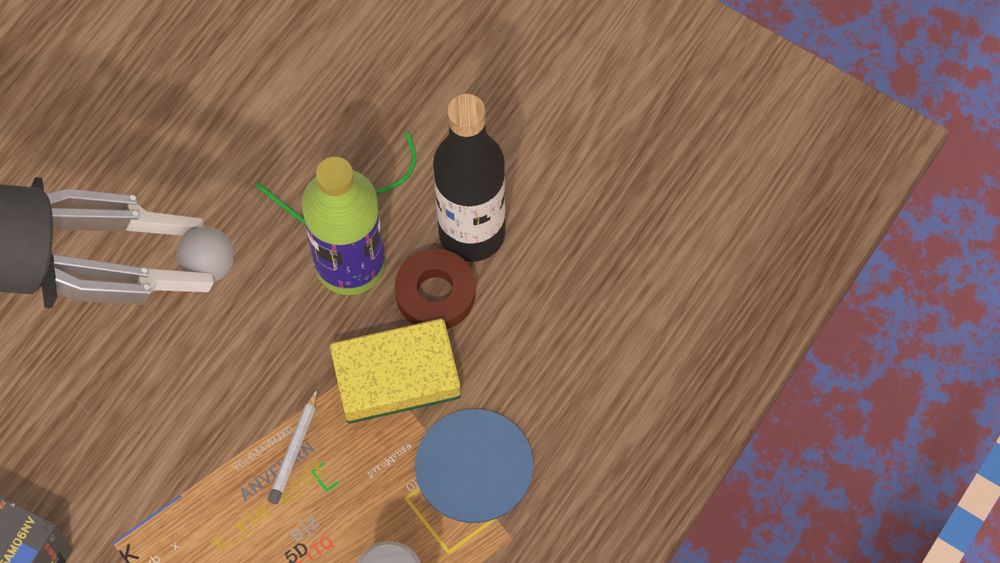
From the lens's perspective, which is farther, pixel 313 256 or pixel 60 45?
pixel 60 45

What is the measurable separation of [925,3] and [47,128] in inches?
59.53

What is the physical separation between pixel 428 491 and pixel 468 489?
3.4cm

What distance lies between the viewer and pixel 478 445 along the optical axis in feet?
6.109

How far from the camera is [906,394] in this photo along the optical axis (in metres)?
2.844

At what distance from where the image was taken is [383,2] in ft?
6.705

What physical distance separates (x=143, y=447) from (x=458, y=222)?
333 millimetres

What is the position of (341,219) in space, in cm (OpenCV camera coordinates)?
(-13.2, -5.1, 179.9)

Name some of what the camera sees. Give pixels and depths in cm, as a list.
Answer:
- coaster (473,466): 185.5 cm
- sponge (395,371): 186.2 cm

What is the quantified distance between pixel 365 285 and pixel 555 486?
24.7 cm

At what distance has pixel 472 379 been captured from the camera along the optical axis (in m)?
1.892

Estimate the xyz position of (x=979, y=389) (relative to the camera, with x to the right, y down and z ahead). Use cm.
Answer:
(63.0, 14.1, 284.6)

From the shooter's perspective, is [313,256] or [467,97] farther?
[313,256]

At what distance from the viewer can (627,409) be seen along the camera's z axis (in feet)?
6.165

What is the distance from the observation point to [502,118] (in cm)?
199.4

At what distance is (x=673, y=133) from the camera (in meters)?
1.986

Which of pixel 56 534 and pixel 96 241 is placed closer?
pixel 56 534

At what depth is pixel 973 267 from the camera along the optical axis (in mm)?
2916
